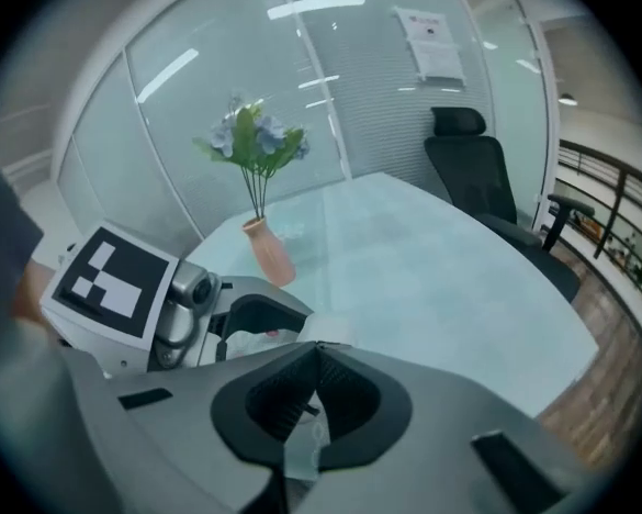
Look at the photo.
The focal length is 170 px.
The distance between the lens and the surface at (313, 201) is 72.0 centimeters.
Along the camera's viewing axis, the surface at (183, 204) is 92.3 centimeters out.
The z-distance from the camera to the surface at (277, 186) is 90.7 centimeters.
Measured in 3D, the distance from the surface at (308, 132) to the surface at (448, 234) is 81.9 centimeters.
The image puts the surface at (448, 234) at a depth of 29.3 centimeters.
